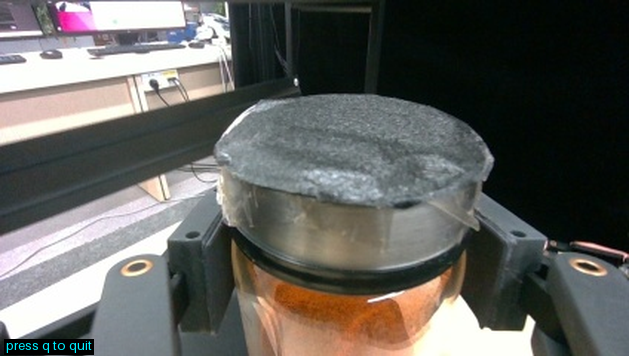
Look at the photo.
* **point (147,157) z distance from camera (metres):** 0.301
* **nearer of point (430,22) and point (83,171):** point (83,171)
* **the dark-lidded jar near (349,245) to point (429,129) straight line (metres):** 0.037
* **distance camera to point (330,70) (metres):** 1.273
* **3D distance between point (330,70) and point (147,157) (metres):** 1.078
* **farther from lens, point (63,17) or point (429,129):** point (63,17)
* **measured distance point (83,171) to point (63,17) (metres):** 1.674
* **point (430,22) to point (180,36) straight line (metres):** 1.372
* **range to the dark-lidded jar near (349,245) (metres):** 0.057
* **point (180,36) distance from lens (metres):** 1.765
